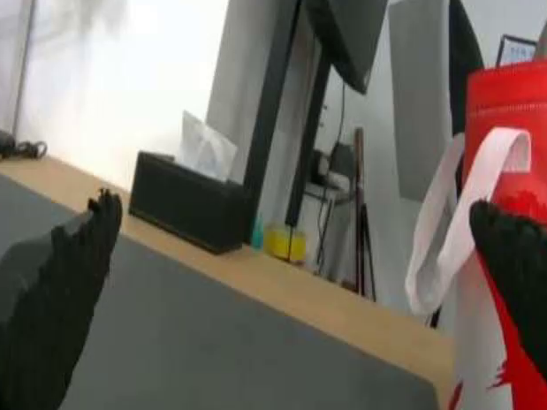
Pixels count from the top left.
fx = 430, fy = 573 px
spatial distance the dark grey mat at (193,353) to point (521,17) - 111.3 in
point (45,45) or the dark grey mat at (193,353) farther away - point (45,45)
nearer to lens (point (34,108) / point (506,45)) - point (34,108)
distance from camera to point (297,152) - 61.6 in
